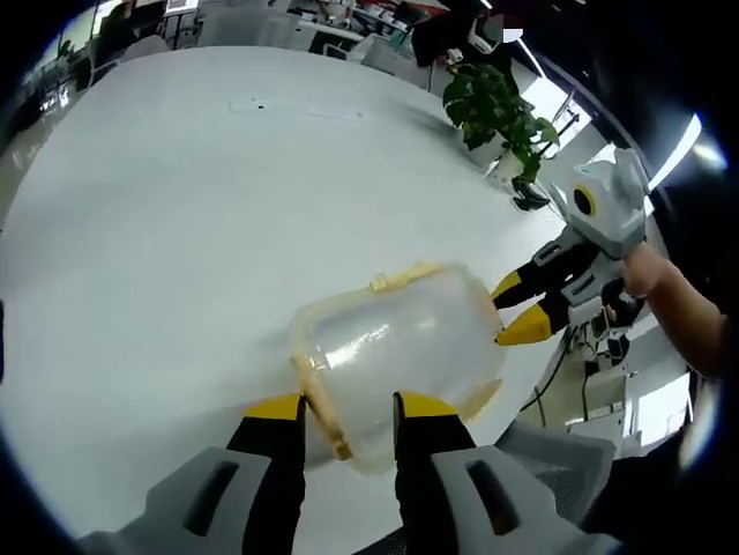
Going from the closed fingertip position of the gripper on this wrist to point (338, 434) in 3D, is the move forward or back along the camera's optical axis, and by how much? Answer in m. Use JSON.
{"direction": "back", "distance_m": 0.027}

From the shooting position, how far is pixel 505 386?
267 mm

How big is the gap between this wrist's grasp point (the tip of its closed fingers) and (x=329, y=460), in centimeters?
9.7

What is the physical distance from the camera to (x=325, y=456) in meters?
0.152

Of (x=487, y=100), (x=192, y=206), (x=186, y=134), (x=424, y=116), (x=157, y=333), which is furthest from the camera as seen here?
(x=424, y=116)

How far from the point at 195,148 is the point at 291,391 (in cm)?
29.9

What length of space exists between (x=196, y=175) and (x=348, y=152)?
0.221m

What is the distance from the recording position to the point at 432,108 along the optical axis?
73.1cm

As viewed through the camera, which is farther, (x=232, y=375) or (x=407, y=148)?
(x=407, y=148)

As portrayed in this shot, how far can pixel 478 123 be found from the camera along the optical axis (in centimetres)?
49.6

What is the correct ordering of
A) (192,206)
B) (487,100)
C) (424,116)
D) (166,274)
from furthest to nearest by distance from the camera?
(424,116) → (487,100) → (192,206) → (166,274)

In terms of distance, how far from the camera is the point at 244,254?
19.8cm

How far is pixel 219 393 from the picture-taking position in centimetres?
14.2

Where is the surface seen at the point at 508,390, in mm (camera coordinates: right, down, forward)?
(200, 151, 267)

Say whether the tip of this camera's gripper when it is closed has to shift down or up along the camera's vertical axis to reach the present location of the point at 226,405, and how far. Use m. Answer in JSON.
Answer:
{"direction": "down", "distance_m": 0.040}

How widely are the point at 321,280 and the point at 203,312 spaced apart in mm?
109

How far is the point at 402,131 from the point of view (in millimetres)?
467

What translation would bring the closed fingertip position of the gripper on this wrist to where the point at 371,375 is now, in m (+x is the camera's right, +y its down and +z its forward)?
(0.008, 0.016, 0.040)

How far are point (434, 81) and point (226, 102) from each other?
1.223 meters

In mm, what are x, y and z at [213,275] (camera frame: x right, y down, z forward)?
(-125, -4, 177)

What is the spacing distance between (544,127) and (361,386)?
76.6 centimetres

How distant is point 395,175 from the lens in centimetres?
35.9

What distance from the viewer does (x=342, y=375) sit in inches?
6.14

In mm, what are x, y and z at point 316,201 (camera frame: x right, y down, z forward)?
(-51, -88, 262)

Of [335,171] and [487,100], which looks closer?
[335,171]

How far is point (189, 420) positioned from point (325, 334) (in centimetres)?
12.4
